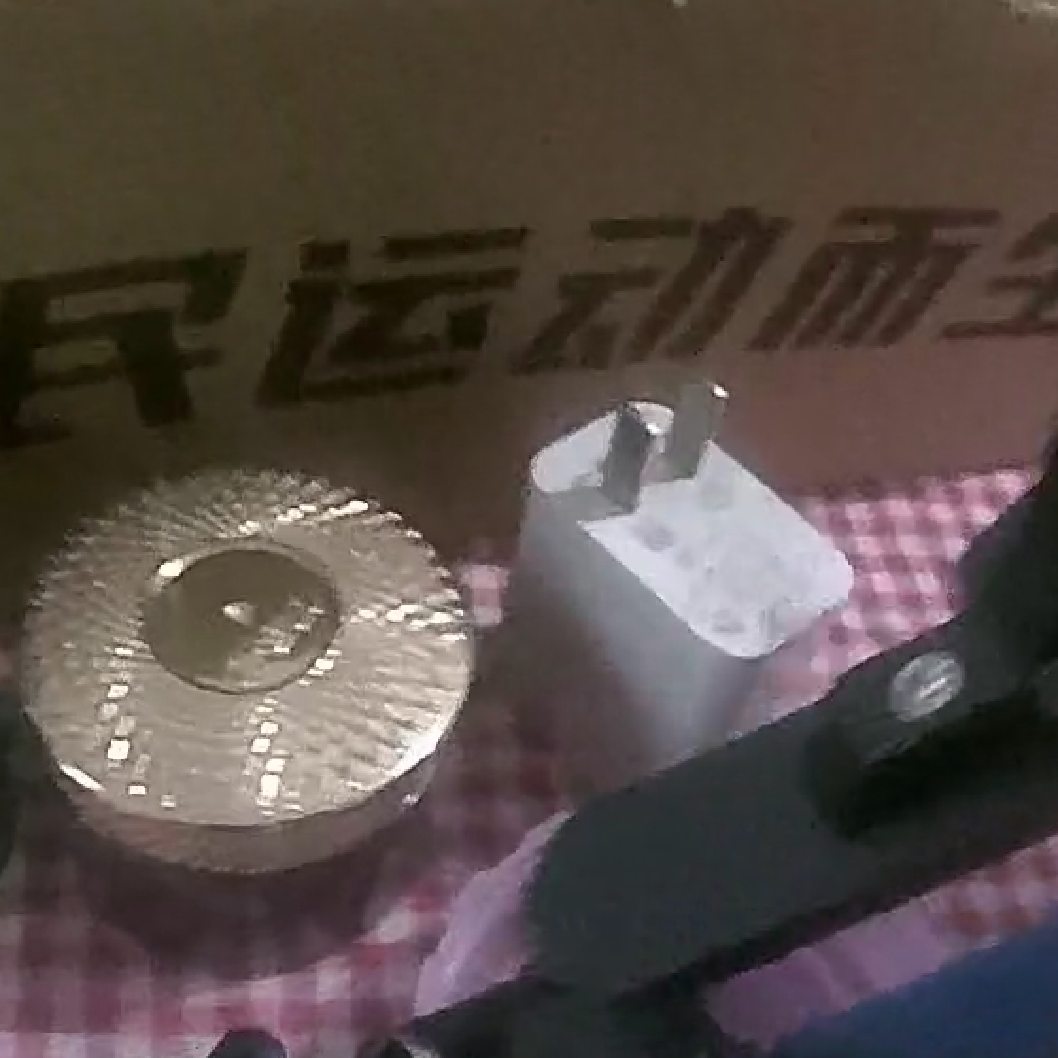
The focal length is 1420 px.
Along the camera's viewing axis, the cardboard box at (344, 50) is 14.8 cm out.
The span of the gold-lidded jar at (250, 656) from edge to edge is 5.5 cm.
